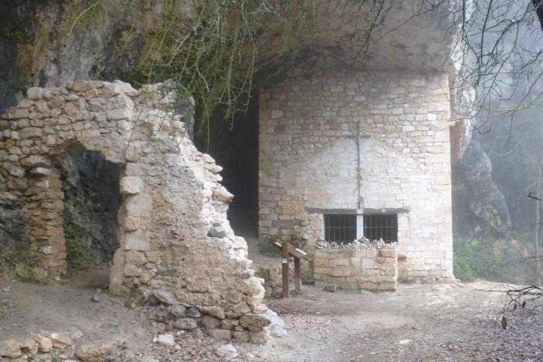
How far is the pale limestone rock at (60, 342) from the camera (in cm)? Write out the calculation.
Opposite edges: (50, 341), (72, 341)
True size: about 19.7 cm
Size in the image = 72 - 50 = 22 px
Focal length: about 500 px
Distance from the camera = focal length * true size / size in the image = 500 * 19.7 / 22 = 447.7 cm
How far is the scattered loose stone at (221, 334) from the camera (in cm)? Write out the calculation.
Opposite edges: (208, 334), (231, 334)
True size: about 24.9 cm
Size in the image = 231 - 208 = 23 px
Distance from the camera = focal length * true size / size in the image = 500 * 24.9 / 23 = 541.3 cm
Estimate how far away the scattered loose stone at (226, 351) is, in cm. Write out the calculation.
Opposite edges: (215, 352), (237, 352)
True size: about 23.2 cm
Size in the image = 237 - 215 = 22 px
Distance from the camera = focal length * true size / size in the image = 500 * 23.2 / 22 = 527.3 cm
